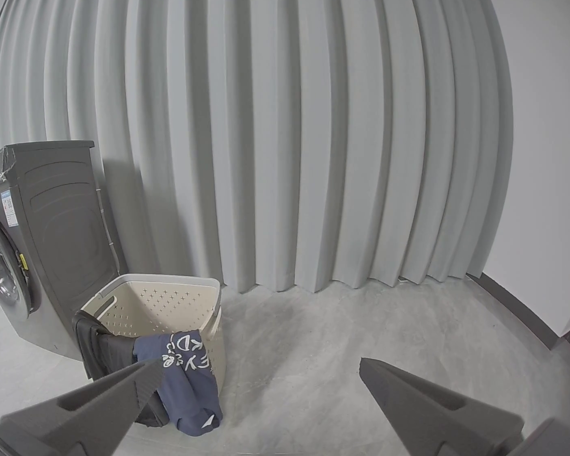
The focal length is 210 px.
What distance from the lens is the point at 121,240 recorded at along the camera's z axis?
0.897m

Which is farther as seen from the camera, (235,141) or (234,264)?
(234,264)

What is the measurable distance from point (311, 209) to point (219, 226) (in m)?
0.453

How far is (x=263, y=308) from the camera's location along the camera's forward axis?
976 mm

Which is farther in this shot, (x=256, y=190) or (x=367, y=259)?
(x=367, y=259)

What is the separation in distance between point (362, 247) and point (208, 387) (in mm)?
918

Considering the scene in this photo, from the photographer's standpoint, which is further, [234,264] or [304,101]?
[234,264]

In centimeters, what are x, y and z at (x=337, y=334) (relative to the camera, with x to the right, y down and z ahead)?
(23.1, 44.0, 82.0)

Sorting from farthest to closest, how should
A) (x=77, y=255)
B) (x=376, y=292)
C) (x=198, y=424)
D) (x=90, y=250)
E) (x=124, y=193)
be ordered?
(x=376, y=292) → (x=124, y=193) → (x=90, y=250) → (x=77, y=255) → (x=198, y=424)

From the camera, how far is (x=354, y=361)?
0.683 metres

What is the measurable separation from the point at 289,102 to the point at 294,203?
442mm

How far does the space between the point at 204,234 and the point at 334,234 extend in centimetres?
63.3

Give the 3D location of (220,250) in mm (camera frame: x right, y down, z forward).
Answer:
(-329, 111, 1049)

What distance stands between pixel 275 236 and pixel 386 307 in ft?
2.208

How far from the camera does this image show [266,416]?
18.62 inches

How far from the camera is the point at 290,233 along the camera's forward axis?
101.4 centimetres

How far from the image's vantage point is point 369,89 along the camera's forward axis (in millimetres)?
836

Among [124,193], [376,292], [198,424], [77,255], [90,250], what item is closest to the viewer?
[198,424]

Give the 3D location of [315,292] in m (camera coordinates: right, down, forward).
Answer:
(0.170, 0.345, 1.113)

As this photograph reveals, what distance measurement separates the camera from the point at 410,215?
1.006m

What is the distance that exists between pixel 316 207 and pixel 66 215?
39.64 inches

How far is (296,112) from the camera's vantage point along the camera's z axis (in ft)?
2.847

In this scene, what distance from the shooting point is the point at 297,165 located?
3.111ft
